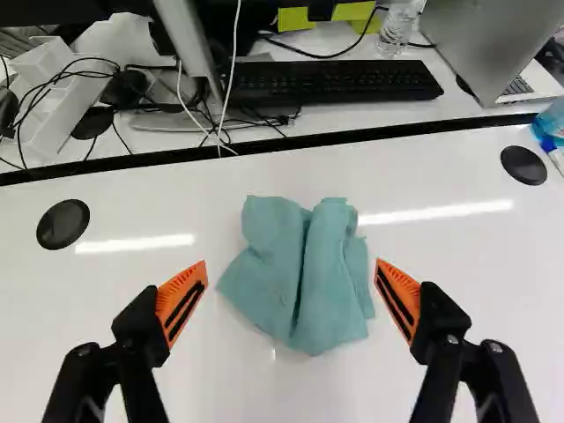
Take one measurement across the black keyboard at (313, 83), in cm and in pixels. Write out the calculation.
Actual span ≈ 41.7 cm
Opposite edges: (233, 85), (437, 81)
Span in pixels = √((437 - 233)² + (85 - 81)²) = 204 px
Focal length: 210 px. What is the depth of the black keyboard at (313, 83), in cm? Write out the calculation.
Depth = focal length · actual span / span in pixels = 210 · 41.7 / 204 = 42.9 cm
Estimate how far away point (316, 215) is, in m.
0.306
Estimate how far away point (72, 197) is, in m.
0.344
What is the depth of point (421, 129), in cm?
42.4
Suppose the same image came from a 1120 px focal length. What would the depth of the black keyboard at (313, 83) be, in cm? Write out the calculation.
Depth = focal length · actual span / span in pixels = 1120 · 41.7 / 204 = 228.9 cm
